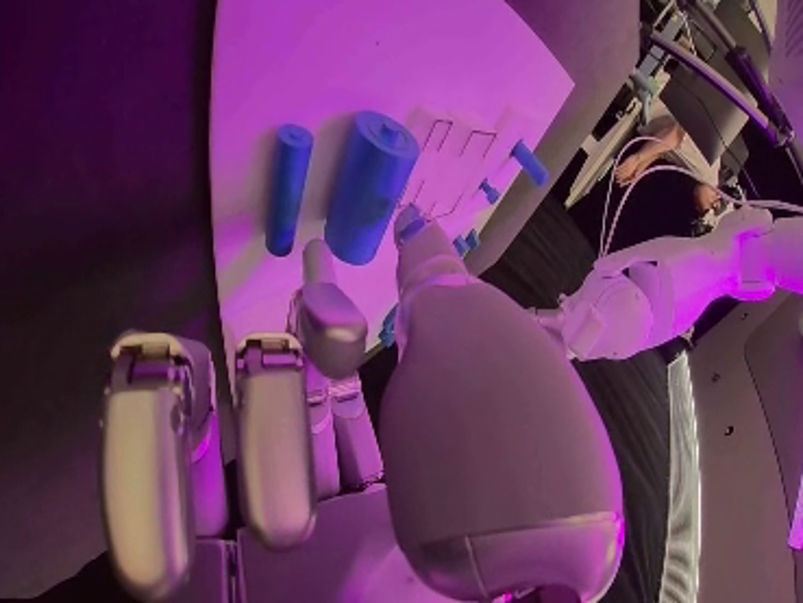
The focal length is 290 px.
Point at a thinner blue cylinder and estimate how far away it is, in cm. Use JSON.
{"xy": [288, 188], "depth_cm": 10.7}
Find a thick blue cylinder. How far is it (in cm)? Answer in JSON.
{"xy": [366, 188], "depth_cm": 12.4}
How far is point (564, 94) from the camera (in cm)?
27.4
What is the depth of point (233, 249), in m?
0.126
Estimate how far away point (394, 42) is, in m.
0.105
